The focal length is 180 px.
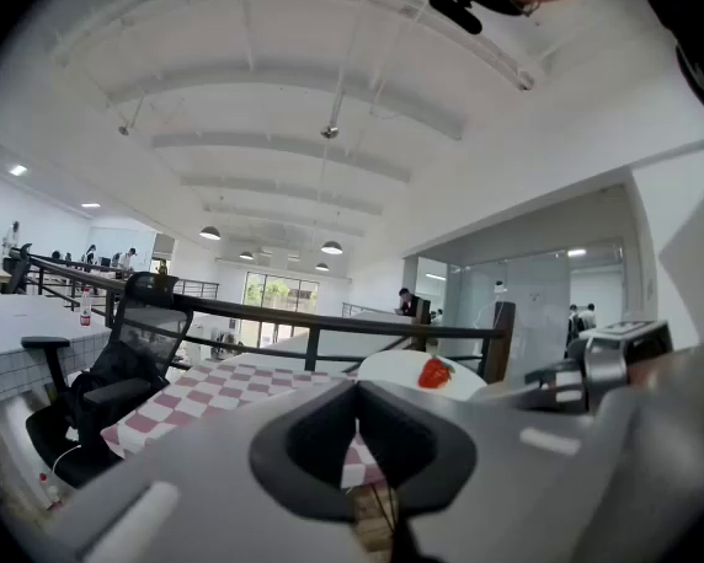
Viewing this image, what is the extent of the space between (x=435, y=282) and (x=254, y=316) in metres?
4.349

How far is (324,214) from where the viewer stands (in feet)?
15.736

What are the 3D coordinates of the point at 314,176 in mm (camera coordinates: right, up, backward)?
(-790, 2245, -3633)

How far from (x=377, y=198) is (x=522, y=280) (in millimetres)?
3542

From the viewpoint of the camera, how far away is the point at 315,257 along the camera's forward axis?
5.885 meters

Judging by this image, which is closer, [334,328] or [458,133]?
[334,328]

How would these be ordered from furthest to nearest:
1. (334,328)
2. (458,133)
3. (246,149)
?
(246,149), (458,133), (334,328)

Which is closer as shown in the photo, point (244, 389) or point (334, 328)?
point (244, 389)

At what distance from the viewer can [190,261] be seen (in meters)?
4.402

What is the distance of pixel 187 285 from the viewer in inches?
169.81

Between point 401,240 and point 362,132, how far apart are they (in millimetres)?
2030

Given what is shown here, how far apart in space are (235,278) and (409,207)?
5.423 meters

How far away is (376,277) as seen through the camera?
191.03 inches

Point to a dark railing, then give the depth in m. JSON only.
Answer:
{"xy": [321, 318], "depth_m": 0.976}

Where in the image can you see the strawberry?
(435, 371)

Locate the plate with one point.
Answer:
[398, 368]

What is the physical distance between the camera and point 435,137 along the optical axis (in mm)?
2259

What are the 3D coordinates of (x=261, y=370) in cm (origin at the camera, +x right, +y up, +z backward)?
(-42.1, -41.3, -75.9)

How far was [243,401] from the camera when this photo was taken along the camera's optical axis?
1.651 feet

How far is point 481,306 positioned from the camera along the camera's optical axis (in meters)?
3.659
